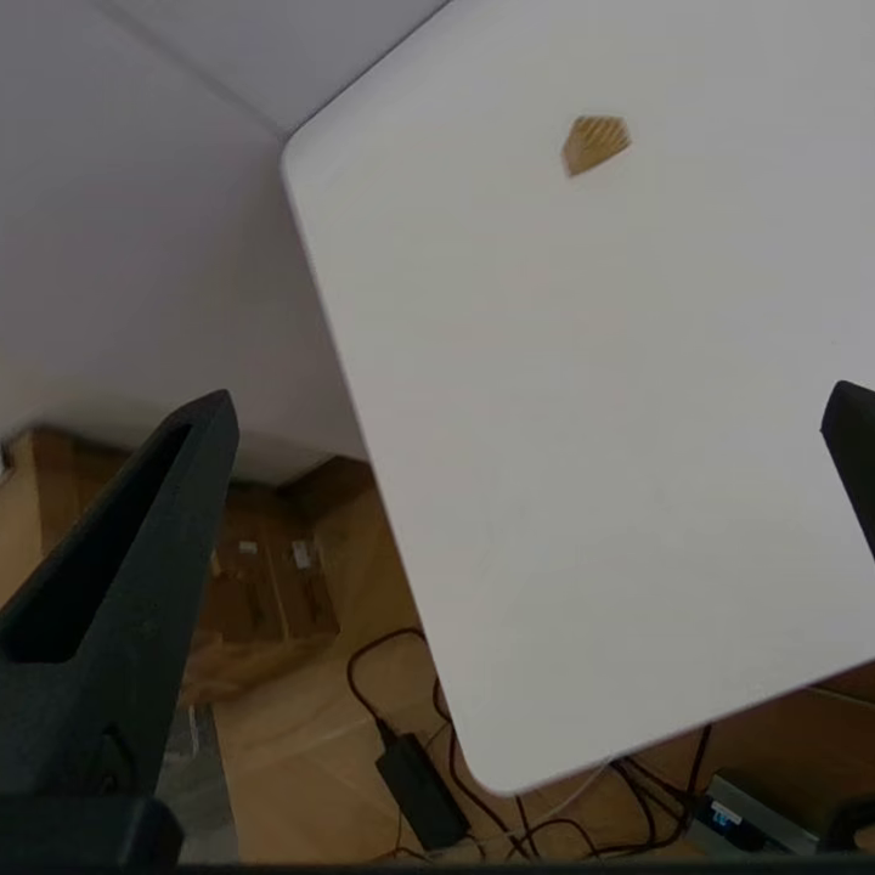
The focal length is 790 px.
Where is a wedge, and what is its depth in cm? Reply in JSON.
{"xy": [594, 146], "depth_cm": 55.5}
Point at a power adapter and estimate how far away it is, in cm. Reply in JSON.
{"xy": [421, 778], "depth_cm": 134.3}
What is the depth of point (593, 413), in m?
0.524
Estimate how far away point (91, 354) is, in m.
0.921
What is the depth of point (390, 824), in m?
1.382
